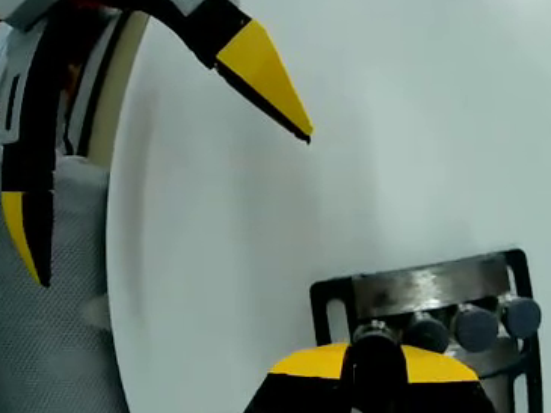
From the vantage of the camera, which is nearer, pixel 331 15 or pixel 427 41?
pixel 427 41

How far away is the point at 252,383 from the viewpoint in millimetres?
191

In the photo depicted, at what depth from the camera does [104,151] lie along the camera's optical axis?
1.32 meters

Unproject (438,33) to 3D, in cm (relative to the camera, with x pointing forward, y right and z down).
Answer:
(20.7, 12.4, -14.3)

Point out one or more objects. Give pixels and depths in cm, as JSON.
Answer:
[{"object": "dark rubber stopper", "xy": [376, 347], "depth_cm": 11.1}]

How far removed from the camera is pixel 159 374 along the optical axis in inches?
8.47

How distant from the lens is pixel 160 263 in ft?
0.77

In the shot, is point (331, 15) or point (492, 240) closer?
point (492, 240)

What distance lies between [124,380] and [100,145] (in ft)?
4.56

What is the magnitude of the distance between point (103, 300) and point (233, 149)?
0.19m

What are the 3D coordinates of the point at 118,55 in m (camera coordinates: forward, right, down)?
(1.490, -0.931, -0.792)

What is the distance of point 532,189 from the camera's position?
0.524 ft

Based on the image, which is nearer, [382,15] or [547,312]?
[547,312]

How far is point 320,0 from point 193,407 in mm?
354

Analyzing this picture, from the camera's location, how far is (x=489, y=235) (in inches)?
6.47

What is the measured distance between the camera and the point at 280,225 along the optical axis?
0.687 ft

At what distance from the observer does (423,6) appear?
8.59 inches

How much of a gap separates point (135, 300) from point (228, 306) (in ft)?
0.29
